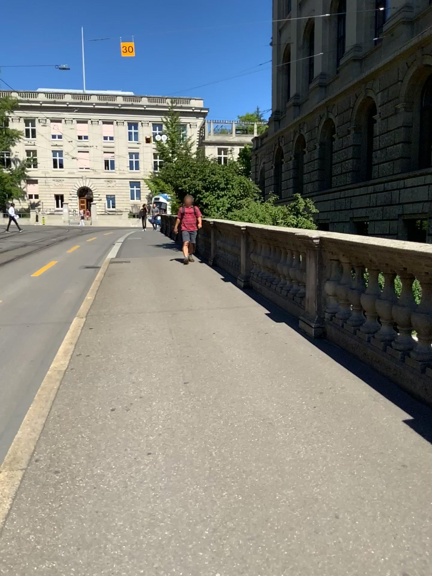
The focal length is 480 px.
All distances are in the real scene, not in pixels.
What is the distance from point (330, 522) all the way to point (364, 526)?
14 cm

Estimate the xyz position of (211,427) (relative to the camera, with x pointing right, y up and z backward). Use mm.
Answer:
(-35, -916, -3102)

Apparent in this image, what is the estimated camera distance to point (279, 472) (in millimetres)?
2545

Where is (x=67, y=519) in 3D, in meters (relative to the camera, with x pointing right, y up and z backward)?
(-0.69, -1.08, -2.20)

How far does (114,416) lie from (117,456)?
1.83 ft

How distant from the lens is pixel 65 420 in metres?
3.24

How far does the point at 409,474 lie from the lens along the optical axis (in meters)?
2.45

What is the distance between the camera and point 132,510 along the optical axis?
2.26 m

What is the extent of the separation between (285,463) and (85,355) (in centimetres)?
255

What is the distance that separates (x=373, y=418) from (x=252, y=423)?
788 mm

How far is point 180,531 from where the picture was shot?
6.97 feet

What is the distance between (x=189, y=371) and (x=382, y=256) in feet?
6.10

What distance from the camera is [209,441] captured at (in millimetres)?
2920

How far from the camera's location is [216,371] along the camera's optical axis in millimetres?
4117

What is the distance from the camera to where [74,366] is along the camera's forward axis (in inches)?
168

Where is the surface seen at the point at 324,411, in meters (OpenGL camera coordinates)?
(0.73, -0.85, -3.26)

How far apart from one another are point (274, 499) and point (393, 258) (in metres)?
2.12

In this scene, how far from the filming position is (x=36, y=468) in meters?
2.66
